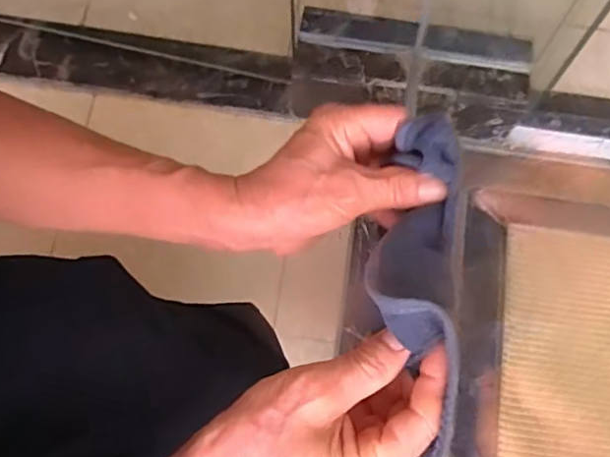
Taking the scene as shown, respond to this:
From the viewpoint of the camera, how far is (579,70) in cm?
75.1

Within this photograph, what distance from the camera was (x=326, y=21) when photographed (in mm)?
670

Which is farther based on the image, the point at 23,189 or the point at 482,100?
the point at 482,100

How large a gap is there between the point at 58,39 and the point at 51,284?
0.433m

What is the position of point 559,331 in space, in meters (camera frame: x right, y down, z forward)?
(0.294, 0.119, 0.676)

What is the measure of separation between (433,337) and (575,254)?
0.512 m

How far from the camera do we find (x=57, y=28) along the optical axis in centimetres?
77.3

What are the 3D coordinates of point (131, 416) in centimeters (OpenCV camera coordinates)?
(-12.6, 13.7, 44.2)

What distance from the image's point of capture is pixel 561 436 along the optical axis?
64.3 centimetres

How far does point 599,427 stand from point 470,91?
39.6 cm

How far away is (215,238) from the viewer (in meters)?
0.338

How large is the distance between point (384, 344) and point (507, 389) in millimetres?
449

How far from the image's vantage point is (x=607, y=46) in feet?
2.487

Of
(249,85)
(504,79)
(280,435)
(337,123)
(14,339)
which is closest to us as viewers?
(280,435)

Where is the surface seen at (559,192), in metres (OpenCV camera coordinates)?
(0.316, -0.045, 0.732)

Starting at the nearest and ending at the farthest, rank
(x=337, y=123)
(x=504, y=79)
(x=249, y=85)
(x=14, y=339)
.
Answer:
(x=337, y=123) → (x=14, y=339) → (x=504, y=79) → (x=249, y=85)

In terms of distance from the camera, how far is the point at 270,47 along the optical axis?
77.3 cm

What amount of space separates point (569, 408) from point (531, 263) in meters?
0.168

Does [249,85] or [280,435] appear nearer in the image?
[280,435]

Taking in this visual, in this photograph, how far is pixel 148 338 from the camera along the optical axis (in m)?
0.458

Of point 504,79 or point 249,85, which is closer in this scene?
point 504,79

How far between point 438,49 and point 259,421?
51.0 cm

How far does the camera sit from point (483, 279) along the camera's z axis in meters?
0.692
